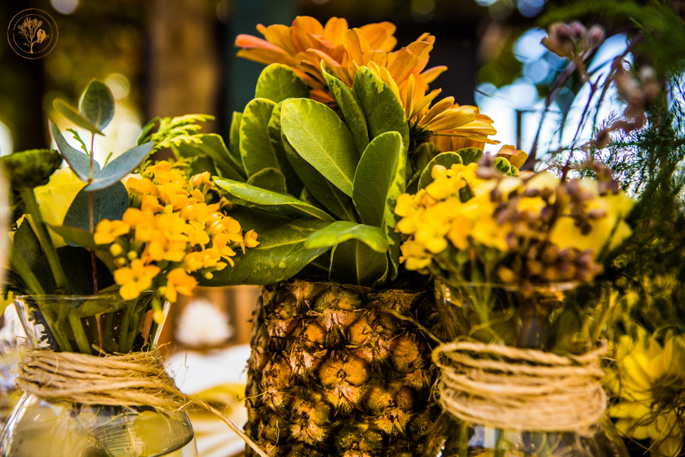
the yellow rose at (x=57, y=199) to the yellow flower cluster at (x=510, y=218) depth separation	7.8 centimetres
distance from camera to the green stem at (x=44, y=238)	27.0 centimetres
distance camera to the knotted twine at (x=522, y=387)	23.6 centimetres
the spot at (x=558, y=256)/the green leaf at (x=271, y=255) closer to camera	The spot at (x=558, y=256)
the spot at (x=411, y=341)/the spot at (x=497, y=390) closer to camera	The spot at (x=497, y=390)
